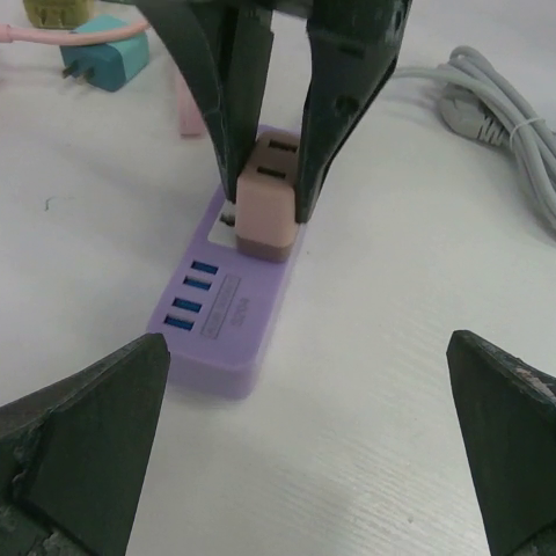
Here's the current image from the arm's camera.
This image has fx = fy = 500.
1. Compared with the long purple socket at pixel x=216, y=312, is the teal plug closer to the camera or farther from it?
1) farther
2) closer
1) farther
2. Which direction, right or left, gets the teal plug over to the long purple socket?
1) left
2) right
2) right
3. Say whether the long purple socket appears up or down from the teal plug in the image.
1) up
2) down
2) down
